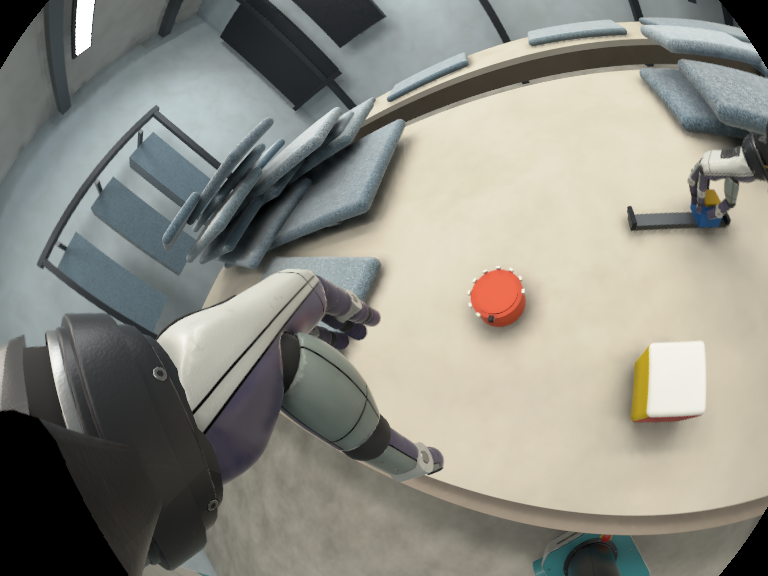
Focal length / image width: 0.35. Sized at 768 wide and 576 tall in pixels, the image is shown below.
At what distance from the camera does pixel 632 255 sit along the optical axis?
31.6 cm

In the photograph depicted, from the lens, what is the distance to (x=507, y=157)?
0.623 m

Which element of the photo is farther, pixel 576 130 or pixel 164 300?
pixel 164 300

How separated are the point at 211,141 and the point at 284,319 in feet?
13.558

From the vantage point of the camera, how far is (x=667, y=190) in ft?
0.957

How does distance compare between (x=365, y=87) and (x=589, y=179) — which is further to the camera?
(x=365, y=87)

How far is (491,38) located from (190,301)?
4983mm

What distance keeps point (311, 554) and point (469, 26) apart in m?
5.267

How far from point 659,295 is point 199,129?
439.7cm

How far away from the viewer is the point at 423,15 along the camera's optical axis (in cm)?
203.7

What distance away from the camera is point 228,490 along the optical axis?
5.955ft

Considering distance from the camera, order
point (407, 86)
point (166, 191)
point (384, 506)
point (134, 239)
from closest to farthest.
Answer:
1. point (384, 506)
2. point (407, 86)
3. point (134, 239)
4. point (166, 191)

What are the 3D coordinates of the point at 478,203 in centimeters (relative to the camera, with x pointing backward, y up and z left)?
(-60.5, 20.8, -23.2)

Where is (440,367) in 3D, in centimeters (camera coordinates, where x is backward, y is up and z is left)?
(-45.8, -14.3, -10.2)

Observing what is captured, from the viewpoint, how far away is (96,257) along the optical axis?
1295mm

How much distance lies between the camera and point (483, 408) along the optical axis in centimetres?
37.2

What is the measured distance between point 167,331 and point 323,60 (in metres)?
4.328

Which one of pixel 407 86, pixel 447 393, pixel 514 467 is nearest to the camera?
pixel 514 467

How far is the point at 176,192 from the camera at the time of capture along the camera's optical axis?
1.876 metres

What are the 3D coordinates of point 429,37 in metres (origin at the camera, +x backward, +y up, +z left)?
(-2.317, 3.229, -0.586)

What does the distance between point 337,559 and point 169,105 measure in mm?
5052

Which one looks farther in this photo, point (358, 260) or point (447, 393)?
point (358, 260)

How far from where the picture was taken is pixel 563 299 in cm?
37.5
